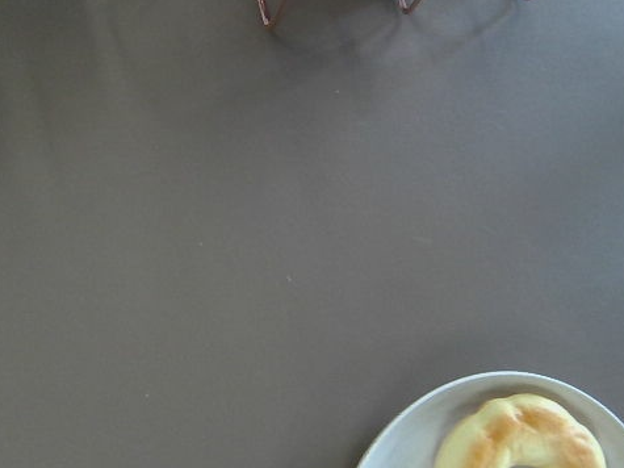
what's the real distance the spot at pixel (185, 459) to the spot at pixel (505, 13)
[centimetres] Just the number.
36.8

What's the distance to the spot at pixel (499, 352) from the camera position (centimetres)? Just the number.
39.7

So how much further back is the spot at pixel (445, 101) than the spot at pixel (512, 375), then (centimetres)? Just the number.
7.4

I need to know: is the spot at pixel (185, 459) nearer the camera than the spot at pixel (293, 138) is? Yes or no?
yes

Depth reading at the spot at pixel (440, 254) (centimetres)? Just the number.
39.9

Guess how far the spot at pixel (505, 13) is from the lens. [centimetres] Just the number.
44.7

